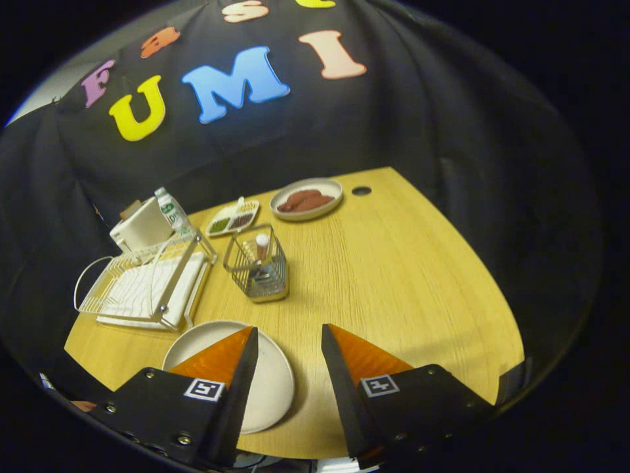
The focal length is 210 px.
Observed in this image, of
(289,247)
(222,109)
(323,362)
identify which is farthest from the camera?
(222,109)

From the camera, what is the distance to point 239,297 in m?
0.35

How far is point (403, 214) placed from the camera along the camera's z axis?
1.467 ft

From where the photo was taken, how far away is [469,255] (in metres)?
0.31

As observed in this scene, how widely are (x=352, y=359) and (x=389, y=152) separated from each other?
797 mm

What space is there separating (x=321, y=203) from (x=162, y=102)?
772 mm

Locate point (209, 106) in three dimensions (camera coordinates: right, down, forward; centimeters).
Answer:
(-35.6, -54.3, 56.0)

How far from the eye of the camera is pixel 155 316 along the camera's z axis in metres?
0.24

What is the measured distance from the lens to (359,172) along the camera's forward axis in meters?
0.76

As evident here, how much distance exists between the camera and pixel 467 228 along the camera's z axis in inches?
27.57

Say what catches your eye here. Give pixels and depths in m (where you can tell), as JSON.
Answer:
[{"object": "wire basket", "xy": [258, 269]}, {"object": "plate", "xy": [268, 387], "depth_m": 0.201}, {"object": "white dish rack", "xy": [147, 286], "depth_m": 0.408}, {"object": "wooden tabletop", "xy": [403, 282], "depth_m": 0.305}]

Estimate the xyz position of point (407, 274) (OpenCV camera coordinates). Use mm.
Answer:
(149, 68, 315)

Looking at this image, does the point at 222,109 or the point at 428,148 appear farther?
the point at 428,148

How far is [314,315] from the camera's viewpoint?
0.968ft

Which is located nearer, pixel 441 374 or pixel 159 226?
pixel 441 374

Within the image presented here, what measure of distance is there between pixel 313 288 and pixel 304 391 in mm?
188

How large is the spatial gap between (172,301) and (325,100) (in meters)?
0.80

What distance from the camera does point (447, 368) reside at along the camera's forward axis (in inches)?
6.68
